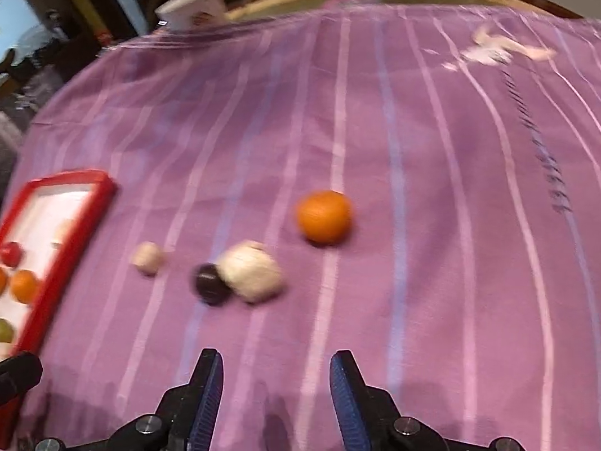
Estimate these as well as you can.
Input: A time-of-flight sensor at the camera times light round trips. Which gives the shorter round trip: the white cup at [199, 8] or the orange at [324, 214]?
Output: The orange.
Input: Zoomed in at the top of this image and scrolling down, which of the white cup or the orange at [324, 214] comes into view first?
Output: The white cup.
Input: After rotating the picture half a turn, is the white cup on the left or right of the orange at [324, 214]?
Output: Right.
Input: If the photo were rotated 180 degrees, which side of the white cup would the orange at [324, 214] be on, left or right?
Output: Left.
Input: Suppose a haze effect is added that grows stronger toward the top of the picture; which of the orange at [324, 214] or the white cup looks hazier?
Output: The white cup.
